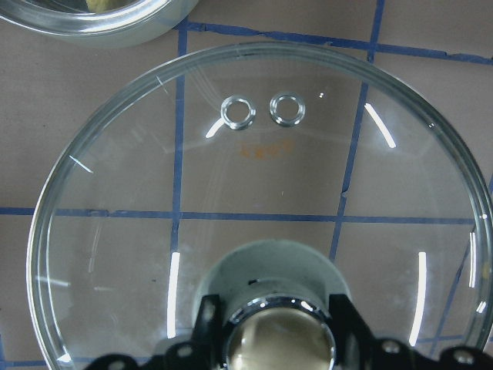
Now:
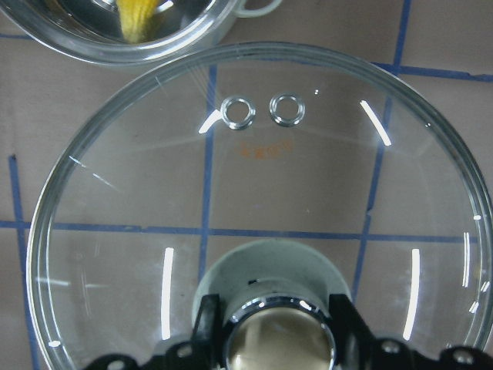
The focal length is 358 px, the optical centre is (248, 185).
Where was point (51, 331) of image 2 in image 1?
moved
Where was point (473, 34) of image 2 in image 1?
[450, 11]
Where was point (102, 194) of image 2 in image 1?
hidden
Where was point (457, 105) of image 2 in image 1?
[433, 85]
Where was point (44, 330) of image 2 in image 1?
moved
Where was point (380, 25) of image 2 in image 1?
[357, 0]
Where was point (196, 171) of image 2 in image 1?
[166, 152]
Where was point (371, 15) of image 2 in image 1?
out of view
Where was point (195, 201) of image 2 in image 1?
[165, 184]
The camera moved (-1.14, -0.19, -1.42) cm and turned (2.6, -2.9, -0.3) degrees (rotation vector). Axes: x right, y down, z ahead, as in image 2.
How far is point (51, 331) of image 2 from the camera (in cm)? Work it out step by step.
Match in image 1: it moved, so can't triangulate
Estimated depth ≈ 19.4 cm
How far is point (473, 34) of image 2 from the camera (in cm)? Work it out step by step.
Match in image 1: (450, 11)
Lens distortion: small
With the camera's turn undone = (450, 11) rotated by (-2.6, 2.9, 0.3) degrees = (471, 27)
Shift in y = 27 - 34 = -7 px, too small to triangulate
Estimated depth ≈ 46.5 cm
